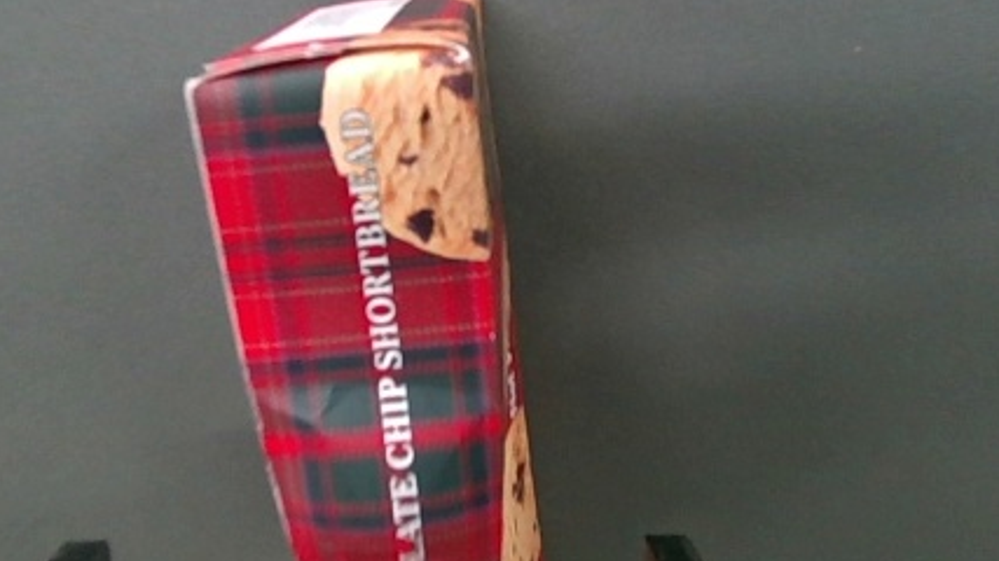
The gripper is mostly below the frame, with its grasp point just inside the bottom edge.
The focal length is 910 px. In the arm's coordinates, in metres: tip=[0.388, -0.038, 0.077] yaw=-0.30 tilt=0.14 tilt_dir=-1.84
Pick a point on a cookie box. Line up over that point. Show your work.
Cookie box: at (345, 127)
Where the gripper would land: (369, 540)
Error right in the image ≈ 0.001 m
Error up in the image ≈ 0.079 m
Image right, in the arm's axes = (cos(yaw), sin(yaw)) = (cos(-0.30), sin(-0.30)) = (0.955, -0.296)
Image up, in the arm's axes = (-sin(yaw), cos(yaw)) = (0.296, 0.955)
Move = error right × image right + error up × image up = 0.001 × (0.955, -0.296) + 0.079 × (0.296, 0.955) = (0.024, 0.075) m
Target = tip + move = (0.388, -0.038) + (0.024, 0.075) = (0.412, 0.037) m
Length of the move = √(0.024² + 0.075²) = 0.079 m
Lined up before moving (within 0.02 m)? 0.079 ≥ 0.02, so no
